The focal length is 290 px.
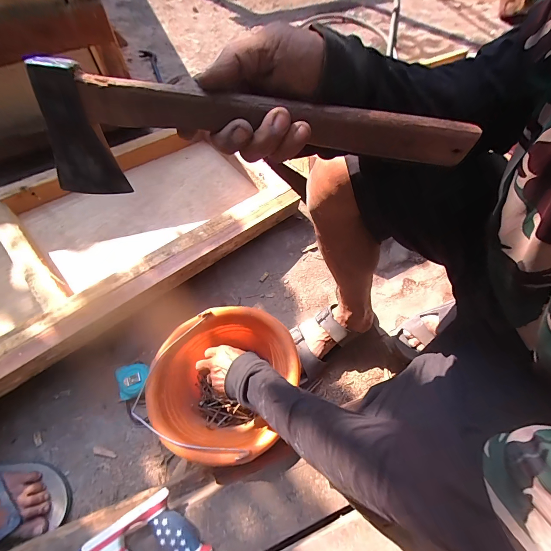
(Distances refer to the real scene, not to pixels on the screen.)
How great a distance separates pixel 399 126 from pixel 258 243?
0.584m

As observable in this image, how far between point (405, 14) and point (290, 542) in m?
1.992

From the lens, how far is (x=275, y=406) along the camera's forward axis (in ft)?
1.267

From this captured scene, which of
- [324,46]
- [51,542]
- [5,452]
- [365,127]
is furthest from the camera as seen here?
[5,452]

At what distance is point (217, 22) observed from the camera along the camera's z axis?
1348mm

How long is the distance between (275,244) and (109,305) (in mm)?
425

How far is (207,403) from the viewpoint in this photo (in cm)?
58.6

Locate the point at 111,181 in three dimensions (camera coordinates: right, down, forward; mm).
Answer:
(-143, -83, 256)

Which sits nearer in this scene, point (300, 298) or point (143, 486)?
point (143, 486)

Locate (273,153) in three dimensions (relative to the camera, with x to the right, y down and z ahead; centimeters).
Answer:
(-0.2, -9.5, 22.7)

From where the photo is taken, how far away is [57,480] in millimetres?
545

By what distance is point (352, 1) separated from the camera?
1527 mm

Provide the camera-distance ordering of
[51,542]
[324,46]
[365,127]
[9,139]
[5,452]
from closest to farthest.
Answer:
1. [324,46]
2. [365,127]
3. [51,542]
4. [5,452]
5. [9,139]

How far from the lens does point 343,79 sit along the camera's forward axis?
0.212 meters

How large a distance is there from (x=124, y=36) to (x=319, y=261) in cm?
123.5

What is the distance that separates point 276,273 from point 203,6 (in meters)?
1.515

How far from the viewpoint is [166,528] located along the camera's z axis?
0.418m

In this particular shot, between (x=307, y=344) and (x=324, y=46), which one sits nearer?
(x=324, y=46)

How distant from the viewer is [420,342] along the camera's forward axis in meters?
0.666

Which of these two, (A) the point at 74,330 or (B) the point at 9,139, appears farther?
(B) the point at 9,139

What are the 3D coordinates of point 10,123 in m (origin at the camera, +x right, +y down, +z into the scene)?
(-0.684, -0.393, 0.755)

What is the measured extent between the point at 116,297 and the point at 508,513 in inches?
24.76

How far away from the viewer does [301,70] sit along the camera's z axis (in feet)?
0.661
